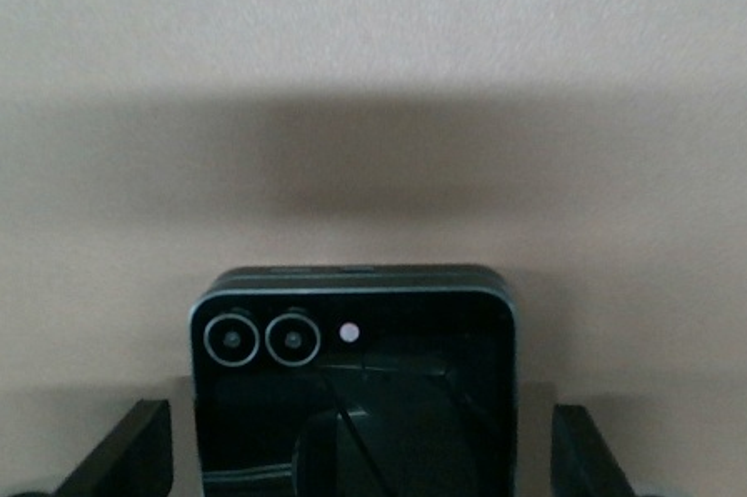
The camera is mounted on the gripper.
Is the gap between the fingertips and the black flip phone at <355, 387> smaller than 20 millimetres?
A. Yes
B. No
B
